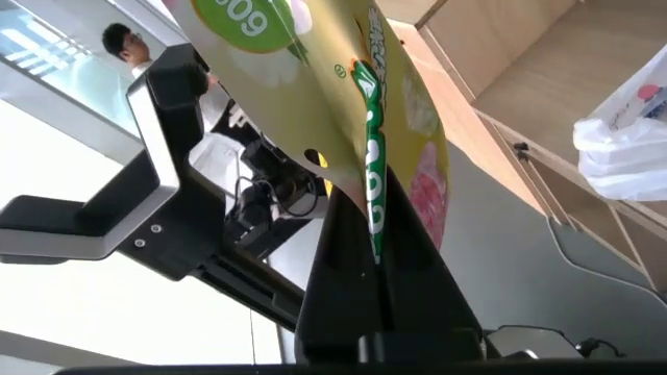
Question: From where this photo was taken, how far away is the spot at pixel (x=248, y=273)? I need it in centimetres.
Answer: 34.8

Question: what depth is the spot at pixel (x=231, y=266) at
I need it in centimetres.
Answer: 34.1

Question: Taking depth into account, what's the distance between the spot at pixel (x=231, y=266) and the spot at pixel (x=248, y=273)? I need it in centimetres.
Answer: 1.9

